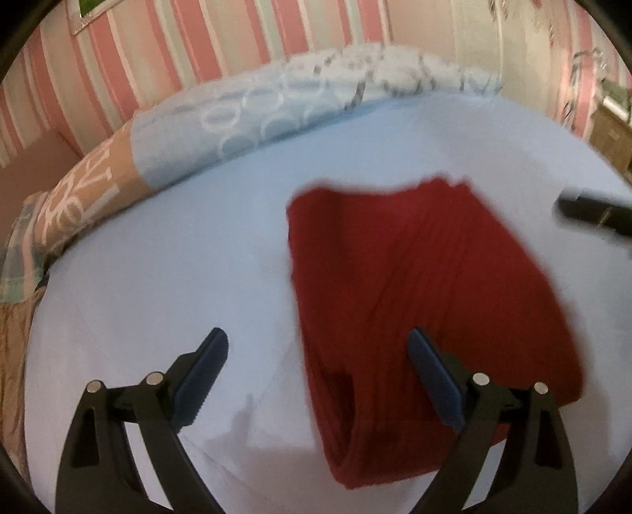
The camera is separated from point <510, 179> by 11.1 inches.
Along the optical axis, point <193, 105> is offset behind point <249, 302> by 8.1 inches.
The distance from the camera to point <273, 262> is 10.5 inches.
Looking through the camera, point <159, 182> is about 18.4 inches away.
Point <271, 336> appears at a camera distance of 8.2 inches.
Point <122, 189> lies at roughly 17.1 inches from the camera.
